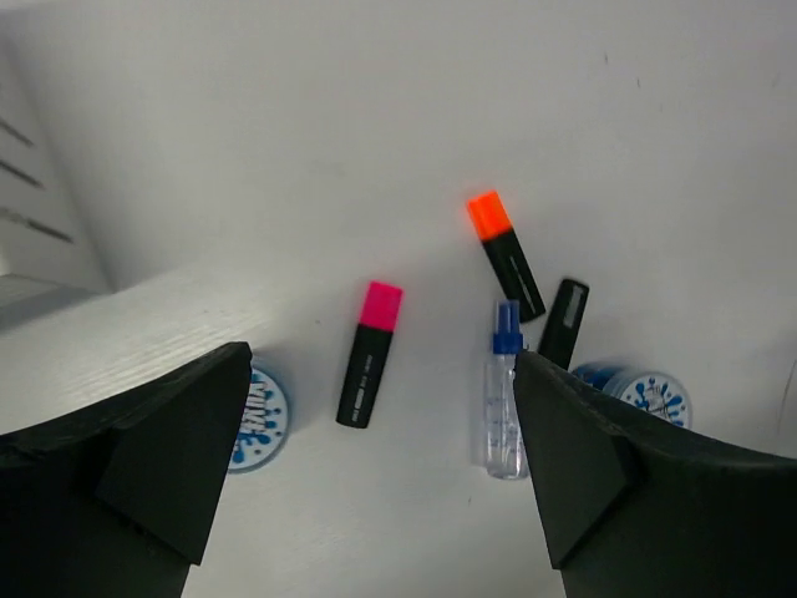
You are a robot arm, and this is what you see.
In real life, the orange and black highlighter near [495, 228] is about 10 cm long.
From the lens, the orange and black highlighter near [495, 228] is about 37 cm away.
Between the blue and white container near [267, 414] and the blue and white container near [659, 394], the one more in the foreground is the blue and white container near [267, 414].
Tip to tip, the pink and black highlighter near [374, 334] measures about 10 cm.
